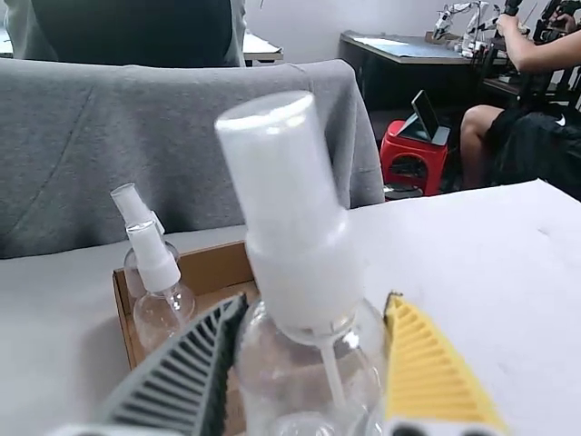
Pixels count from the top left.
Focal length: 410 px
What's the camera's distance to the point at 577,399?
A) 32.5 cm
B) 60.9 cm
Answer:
A) 32.5 cm
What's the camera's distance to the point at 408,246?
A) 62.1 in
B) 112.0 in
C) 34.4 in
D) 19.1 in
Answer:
D) 19.1 in
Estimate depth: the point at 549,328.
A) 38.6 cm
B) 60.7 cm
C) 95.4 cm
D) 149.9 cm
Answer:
A) 38.6 cm
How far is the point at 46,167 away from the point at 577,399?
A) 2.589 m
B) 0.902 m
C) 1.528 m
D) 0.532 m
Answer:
D) 0.532 m
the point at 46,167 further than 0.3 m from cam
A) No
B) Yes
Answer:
B) Yes
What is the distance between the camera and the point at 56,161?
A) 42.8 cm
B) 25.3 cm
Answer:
A) 42.8 cm
